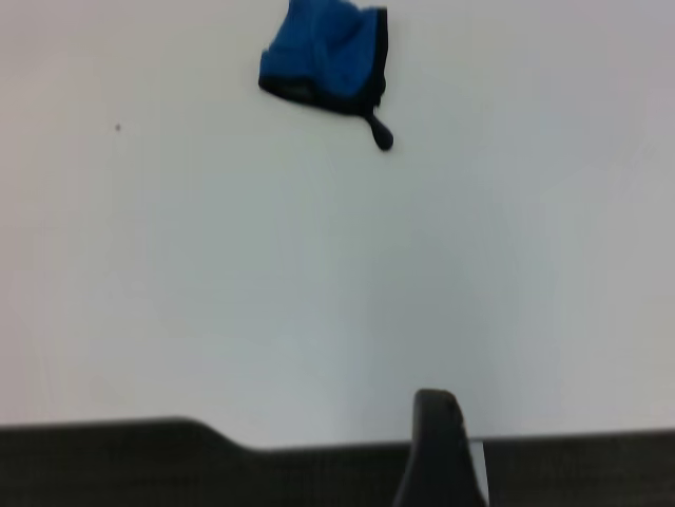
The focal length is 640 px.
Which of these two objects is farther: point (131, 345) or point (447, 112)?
point (447, 112)

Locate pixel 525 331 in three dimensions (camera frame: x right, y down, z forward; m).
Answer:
(0.143, 0.053, 0.476)

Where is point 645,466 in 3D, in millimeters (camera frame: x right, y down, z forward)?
(212, 140, 436)

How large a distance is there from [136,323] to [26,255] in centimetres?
10.9

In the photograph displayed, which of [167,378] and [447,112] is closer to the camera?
[167,378]

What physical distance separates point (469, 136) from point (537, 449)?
10.06 inches

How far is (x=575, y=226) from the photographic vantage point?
50.9 cm

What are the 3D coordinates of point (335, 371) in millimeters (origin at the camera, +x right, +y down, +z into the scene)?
(3, 82, 467)

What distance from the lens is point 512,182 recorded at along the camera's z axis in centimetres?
52.6

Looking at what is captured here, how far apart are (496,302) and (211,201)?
0.240m

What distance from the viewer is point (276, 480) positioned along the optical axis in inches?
17.31

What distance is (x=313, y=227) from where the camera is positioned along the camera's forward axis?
1.685 feet

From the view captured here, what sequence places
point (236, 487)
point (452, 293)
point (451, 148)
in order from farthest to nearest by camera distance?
point (451, 148), point (452, 293), point (236, 487)

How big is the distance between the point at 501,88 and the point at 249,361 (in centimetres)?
31.9

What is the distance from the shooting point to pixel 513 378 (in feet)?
1.517

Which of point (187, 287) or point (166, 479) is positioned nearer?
point (166, 479)

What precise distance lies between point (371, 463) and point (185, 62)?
1.244 feet

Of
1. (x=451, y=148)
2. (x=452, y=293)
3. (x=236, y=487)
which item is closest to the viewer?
(x=236, y=487)

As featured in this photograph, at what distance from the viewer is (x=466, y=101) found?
0.557 meters

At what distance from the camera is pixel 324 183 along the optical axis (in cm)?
52.9

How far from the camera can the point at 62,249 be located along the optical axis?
1.676ft

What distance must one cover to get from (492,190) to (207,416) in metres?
0.283

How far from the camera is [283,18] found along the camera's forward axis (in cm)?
59.7
